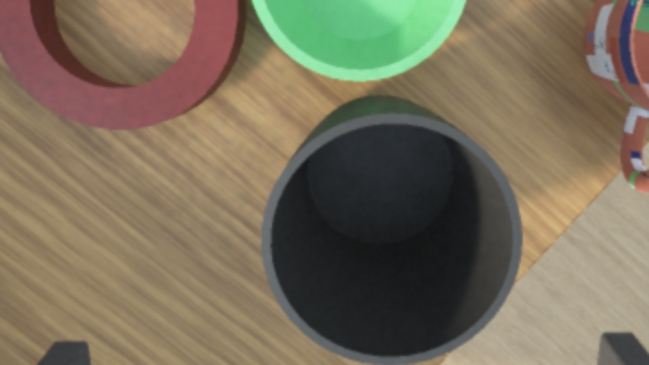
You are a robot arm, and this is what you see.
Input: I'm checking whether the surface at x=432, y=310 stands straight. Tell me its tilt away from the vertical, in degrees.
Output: approx. 1 degree
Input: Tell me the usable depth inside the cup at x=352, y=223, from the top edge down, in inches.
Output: approx. 4.5 inches
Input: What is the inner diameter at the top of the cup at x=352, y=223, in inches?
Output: approx. 3.2 inches
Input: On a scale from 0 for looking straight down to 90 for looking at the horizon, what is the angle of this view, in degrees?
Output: approx. 13 degrees
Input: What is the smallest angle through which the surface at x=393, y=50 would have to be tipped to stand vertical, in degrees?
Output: approx. 23 degrees
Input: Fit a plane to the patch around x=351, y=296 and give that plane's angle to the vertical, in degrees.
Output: approx. 1 degree
